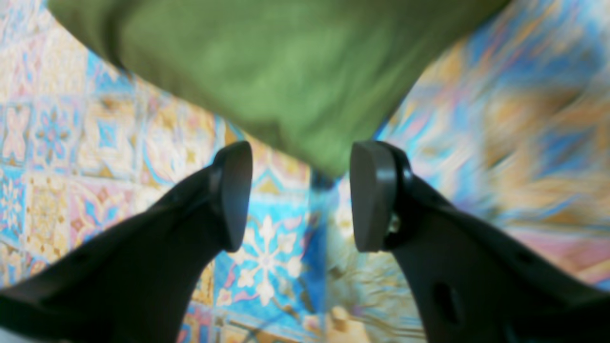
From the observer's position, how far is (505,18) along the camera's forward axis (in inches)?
6.28

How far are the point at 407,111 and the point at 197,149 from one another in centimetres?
16.8

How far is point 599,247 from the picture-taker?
13.4 cm

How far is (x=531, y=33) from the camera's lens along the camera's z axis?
6.10 inches

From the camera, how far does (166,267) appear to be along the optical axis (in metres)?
0.069

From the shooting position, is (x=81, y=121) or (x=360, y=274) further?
(x=81, y=121)

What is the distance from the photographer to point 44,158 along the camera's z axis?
0.926ft

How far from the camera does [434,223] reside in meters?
0.072

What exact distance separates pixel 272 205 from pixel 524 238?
0.158 meters

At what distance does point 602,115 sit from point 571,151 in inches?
1.01

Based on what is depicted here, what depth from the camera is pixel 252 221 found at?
197 mm

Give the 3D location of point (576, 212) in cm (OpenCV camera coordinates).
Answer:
(14.7, 2.1, 14.0)

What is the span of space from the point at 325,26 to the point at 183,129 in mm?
144

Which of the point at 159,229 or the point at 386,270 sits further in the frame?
the point at 386,270

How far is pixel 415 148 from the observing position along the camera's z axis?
16.9 centimetres

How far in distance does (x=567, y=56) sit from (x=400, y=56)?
3.70 inches

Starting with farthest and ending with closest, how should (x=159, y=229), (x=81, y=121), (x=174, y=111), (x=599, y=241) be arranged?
1. (x=81, y=121)
2. (x=174, y=111)
3. (x=599, y=241)
4. (x=159, y=229)

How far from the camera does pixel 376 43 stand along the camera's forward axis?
17.6 cm

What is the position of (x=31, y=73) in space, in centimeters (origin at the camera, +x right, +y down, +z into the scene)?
(-33.4, -12.0, 30.3)

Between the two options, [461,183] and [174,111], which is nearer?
[461,183]

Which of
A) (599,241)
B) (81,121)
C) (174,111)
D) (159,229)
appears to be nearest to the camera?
(159,229)

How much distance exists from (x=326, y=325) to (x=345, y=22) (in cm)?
20.8

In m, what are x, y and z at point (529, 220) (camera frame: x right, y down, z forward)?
(0.125, 0.027, 0.146)
